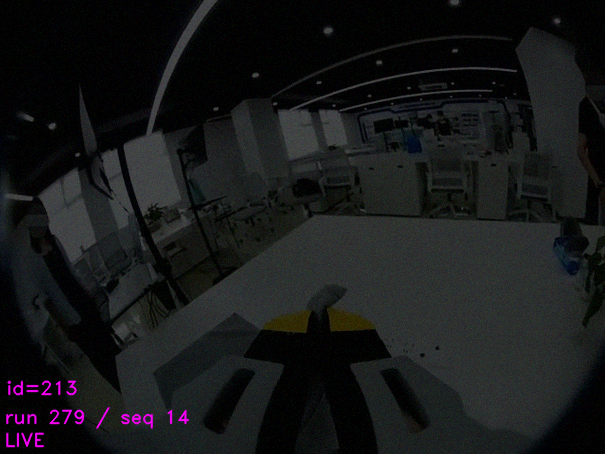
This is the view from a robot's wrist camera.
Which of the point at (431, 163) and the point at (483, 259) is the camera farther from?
the point at (431, 163)
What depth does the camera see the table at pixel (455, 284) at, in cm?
about 39 centimetres
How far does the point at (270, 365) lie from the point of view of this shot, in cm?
about 5 centimetres
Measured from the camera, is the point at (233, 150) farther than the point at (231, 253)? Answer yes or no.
yes
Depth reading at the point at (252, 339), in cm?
about 41 centimetres
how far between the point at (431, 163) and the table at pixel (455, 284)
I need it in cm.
about 213 centimetres
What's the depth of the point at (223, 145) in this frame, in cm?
about 455 centimetres
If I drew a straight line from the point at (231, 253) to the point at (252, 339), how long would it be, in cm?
about 258 centimetres
